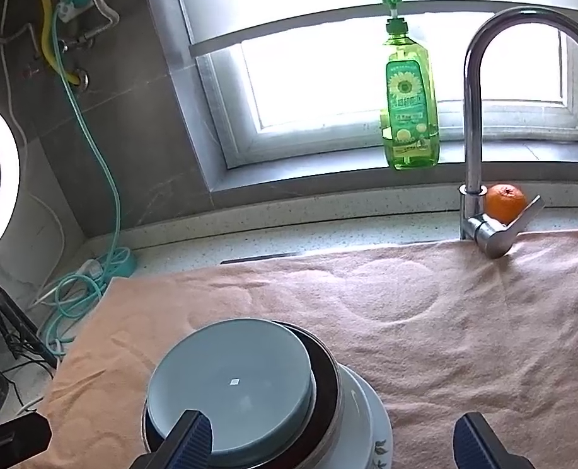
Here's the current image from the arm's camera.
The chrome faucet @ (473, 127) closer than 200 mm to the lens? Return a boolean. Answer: False
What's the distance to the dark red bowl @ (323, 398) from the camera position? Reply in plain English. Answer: The range from the camera to the dark red bowl @ (323, 398) is 218 mm.
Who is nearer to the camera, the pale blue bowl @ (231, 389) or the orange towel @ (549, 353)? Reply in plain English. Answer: Of the orange towel @ (549, 353) and the pale blue bowl @ (231, 389), the one nearer the lens is the pale blue bowl.
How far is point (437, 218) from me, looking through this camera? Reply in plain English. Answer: Point (437, 218) sits 616 mm from the camera.
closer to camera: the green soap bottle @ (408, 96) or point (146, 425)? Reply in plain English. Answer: Of point (146, 425) and the green soap bottle @ (408, 96), the one nearer the lens is point (146, 425).
